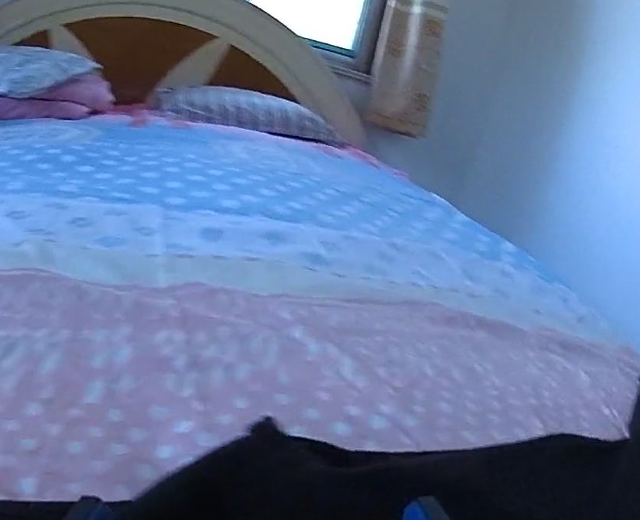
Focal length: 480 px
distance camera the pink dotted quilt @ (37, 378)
0.23 metres.
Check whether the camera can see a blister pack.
No.
